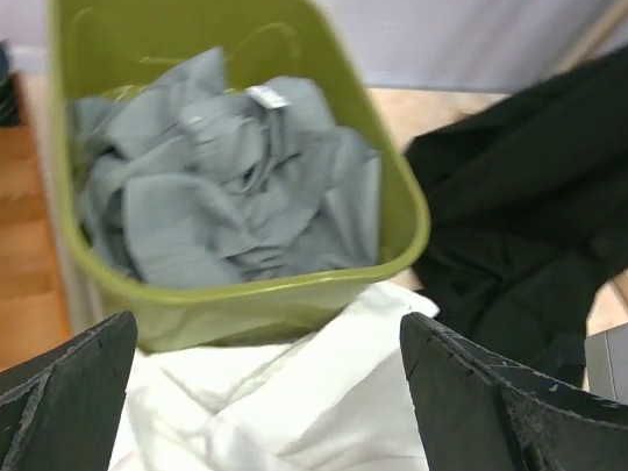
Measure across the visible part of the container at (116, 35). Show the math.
Physical span ≈ 27.7 cm
Edge pixels: (56, 170), (400, 156)
Span in pixels = √((400 − 56)² + (170 − 156)²) = 344 px
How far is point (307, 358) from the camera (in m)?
0.379
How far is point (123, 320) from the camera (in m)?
0.139
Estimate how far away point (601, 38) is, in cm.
67.3
